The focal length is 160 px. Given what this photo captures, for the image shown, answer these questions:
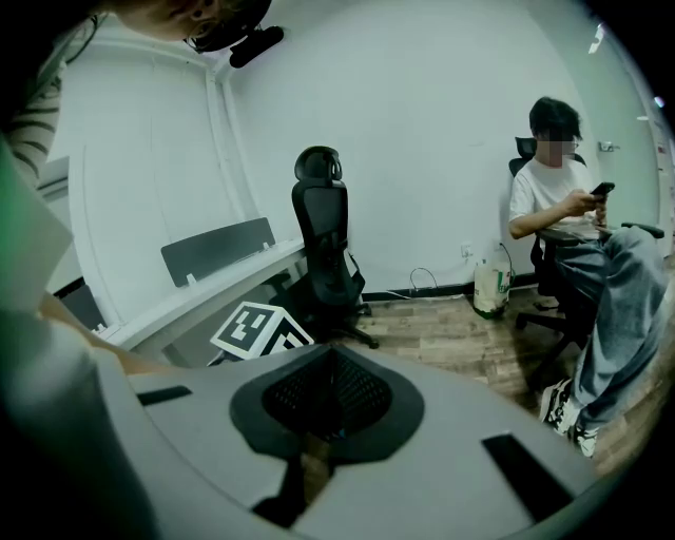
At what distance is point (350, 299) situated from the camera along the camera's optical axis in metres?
0.840

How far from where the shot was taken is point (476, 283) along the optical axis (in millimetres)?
849

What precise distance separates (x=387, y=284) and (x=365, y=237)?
1.437 feet

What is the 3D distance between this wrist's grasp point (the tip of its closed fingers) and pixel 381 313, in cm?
124.1

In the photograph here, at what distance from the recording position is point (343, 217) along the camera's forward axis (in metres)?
0.964

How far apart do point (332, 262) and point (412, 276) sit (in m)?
0.731

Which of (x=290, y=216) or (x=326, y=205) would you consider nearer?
(x=326, y=205)

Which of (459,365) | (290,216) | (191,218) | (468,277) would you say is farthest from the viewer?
(290,216)

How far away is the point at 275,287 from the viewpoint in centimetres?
82.9

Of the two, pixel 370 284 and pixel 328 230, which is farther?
pixel 370 284

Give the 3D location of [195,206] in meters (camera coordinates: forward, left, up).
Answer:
(0.853, 0.950, 0.419)

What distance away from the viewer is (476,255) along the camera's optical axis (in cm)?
93.3

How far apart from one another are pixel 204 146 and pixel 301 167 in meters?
1.055

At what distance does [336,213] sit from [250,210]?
0.795m

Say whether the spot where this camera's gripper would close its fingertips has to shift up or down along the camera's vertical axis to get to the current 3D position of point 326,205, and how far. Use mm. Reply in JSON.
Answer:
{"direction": "up", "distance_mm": 362}

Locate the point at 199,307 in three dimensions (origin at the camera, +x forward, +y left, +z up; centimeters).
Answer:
(35.3, 36.5, -10.9)

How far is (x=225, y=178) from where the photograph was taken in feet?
3.275

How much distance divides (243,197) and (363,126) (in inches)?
42.03

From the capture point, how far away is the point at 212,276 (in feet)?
2.251

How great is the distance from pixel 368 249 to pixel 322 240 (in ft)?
1.849

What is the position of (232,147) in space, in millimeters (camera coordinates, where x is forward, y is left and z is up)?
(1063, 892, 1055)

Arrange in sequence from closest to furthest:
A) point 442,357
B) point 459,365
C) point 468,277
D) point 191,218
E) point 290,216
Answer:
point 459,365, point 442,357, point 191,218, point 468,277, point 290,216

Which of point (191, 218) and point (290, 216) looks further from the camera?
point (290, 216)

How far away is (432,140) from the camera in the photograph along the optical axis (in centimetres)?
77.5

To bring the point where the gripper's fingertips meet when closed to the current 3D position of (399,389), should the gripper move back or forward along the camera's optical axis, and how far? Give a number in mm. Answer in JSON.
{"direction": "back", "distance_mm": 50}

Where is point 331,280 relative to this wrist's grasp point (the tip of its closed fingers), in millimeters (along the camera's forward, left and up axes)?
(730, 7, -14)

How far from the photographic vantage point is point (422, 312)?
1080 millimetres
